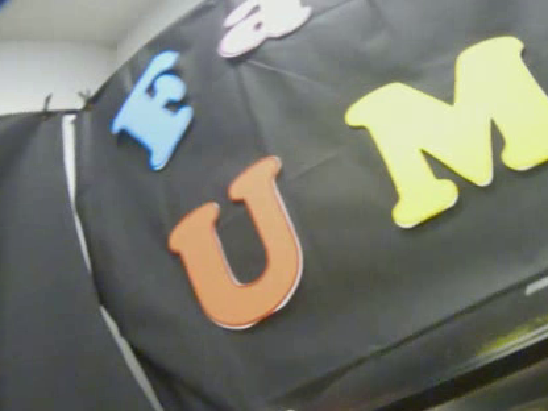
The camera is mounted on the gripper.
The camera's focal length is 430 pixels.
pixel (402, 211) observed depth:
676 mm
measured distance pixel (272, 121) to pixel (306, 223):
256 mm
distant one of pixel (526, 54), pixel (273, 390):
pixel (273, 390)
